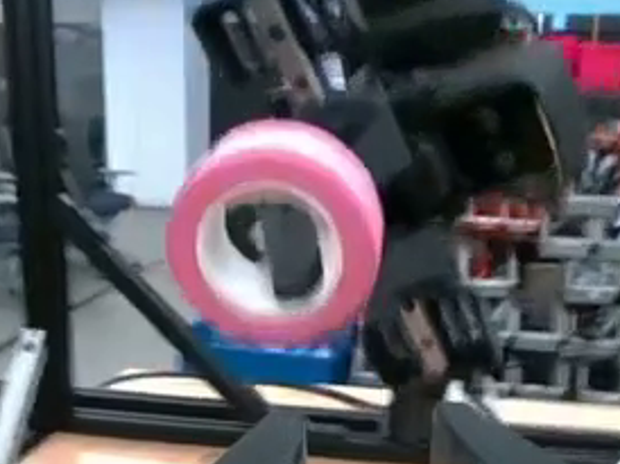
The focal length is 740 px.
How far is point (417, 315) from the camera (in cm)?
30.3
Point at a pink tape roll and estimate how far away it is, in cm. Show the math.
Pixel: (279, 164)
Opposite edges: (254, 340), (298, 122)
Size in the image = √((298 - 254)² + (340 - 122)²) = 222 px
Real size ≈ 6.4 cm
Depth = focal length · real size / size in the image = 740 · 6.4 / 222 = 21.3 cm
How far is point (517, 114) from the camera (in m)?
0.27
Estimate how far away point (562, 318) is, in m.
2.23
